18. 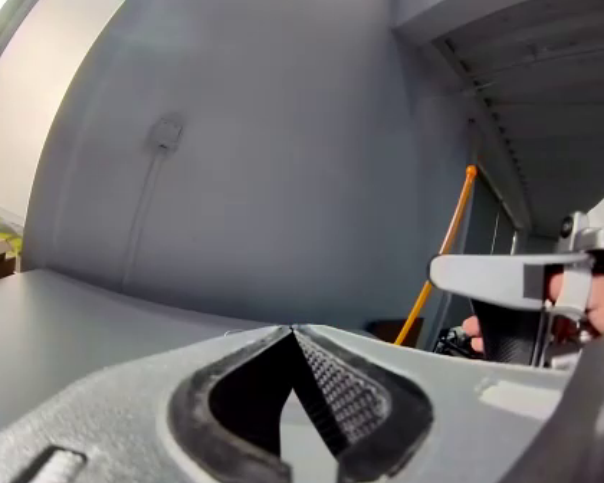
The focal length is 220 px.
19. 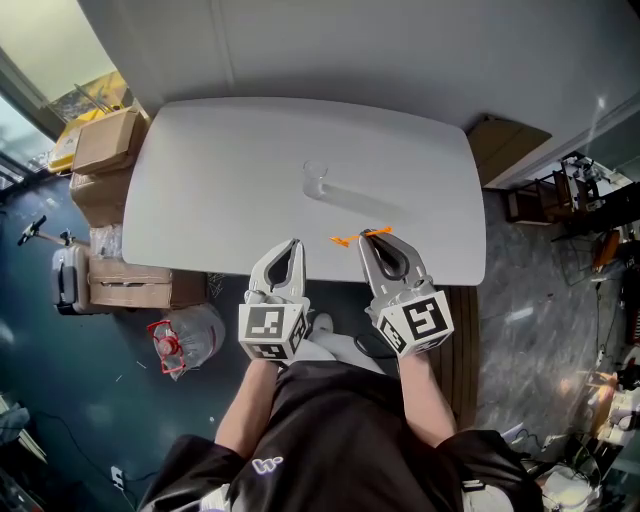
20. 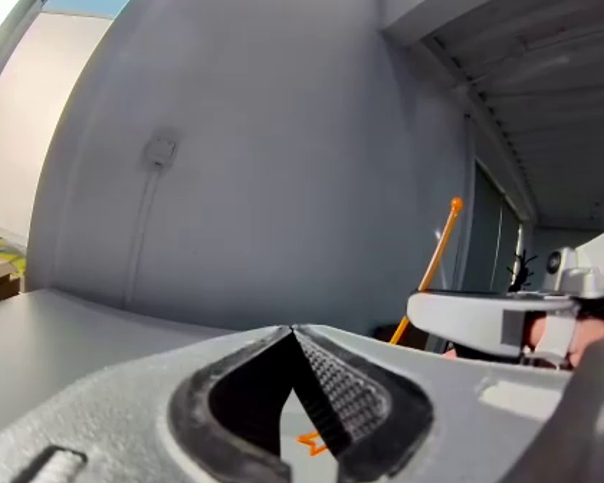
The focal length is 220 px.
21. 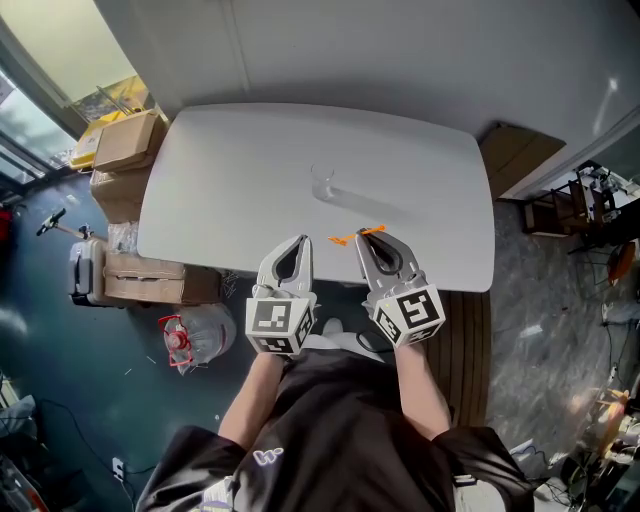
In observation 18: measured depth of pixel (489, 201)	236.9 centimetres
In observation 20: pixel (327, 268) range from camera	90.8 centimetres
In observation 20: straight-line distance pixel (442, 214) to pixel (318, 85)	113.7 centimetres
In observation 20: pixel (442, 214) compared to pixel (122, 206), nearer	Pixel (122, 206)
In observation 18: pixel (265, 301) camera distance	80.5 centimetres
